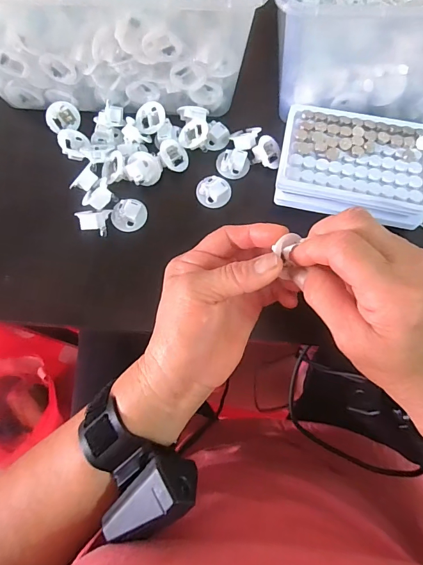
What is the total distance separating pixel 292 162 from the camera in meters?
0.32

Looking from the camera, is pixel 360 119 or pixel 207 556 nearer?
pixel 207 556

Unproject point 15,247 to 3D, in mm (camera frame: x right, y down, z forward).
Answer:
(-184, -34, 343)

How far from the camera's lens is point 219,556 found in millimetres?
245

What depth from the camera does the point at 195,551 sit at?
24.7cm

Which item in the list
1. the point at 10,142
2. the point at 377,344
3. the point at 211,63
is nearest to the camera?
the point at 377,344

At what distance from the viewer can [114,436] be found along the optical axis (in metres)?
0.26

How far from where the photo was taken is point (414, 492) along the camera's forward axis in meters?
0.42

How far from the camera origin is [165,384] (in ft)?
0.85

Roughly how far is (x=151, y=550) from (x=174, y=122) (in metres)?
0.35

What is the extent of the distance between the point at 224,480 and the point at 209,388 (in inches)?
4.67

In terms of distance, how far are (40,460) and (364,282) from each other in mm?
261

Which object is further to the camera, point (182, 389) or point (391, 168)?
point (391, 168)

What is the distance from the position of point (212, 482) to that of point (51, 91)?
405 millimetres

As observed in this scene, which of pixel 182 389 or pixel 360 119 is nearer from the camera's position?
pixel 182 389

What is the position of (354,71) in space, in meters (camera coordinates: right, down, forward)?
(0.136, -0.201, 0.328)

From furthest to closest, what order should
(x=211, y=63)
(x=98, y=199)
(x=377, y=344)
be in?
1. (x=98, y=199)
2. (x=211, y=63)
3. (x=377, y=344)

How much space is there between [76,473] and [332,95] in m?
0.38

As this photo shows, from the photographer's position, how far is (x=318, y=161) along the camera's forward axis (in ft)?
1.04

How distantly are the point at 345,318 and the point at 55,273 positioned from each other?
0.25 m

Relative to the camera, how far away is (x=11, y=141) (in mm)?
377

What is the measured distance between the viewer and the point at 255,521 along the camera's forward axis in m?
0.28

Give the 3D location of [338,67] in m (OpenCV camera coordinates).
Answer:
(0.122, -0.207, 0.331)
